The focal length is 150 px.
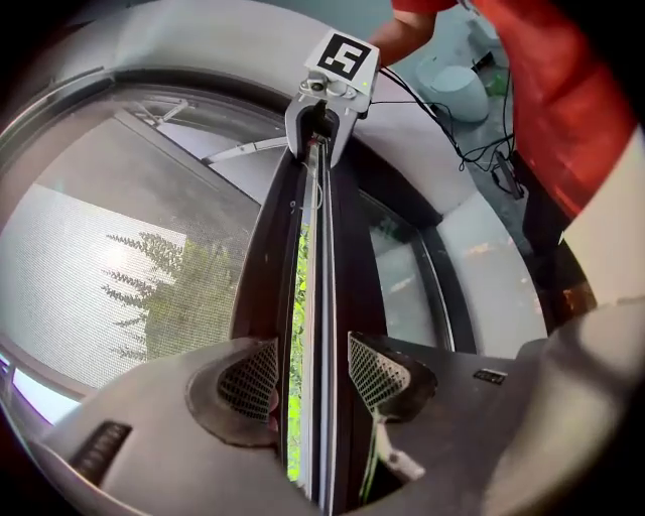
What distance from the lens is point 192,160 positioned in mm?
356

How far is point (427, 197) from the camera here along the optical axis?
58.4 centimetres

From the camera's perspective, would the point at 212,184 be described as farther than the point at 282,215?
Yes

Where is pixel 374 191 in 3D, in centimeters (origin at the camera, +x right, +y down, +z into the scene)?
(21.7, -26.9, 56.7)

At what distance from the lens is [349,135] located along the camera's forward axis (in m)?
0.19

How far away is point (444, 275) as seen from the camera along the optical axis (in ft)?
1.89

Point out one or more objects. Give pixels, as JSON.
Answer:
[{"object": "bar", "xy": [312, 252]}]

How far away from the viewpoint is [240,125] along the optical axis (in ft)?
1.05

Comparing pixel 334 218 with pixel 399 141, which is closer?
pixel 334 218

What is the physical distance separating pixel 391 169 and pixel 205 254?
680 millimetres

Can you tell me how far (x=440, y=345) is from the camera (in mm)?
491

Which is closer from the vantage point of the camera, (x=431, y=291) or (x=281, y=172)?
(x=281, y=172)

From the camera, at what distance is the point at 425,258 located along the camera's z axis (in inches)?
26.42

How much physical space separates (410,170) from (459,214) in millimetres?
376

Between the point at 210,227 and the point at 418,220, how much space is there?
0.89m

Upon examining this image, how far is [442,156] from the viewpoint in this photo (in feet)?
1.42

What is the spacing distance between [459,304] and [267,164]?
90.4cm

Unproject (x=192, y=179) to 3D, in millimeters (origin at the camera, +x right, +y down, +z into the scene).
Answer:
(-420, -260, 383)
